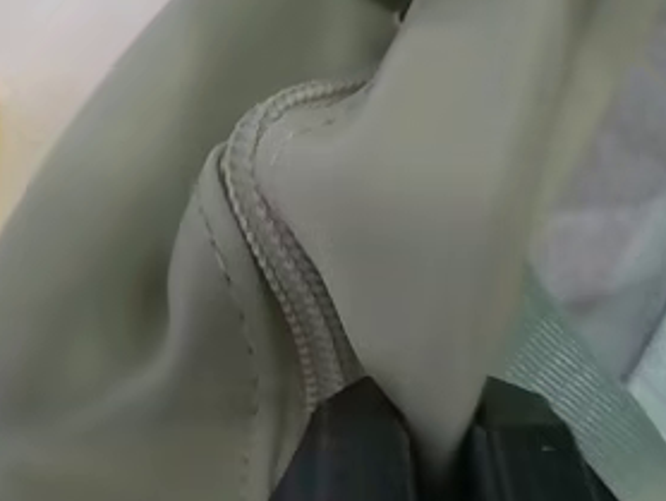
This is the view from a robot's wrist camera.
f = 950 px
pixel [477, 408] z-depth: 82 mm.
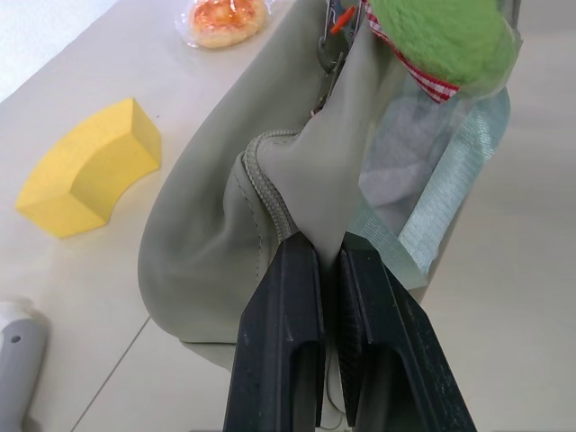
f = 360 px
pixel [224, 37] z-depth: 392 mm.
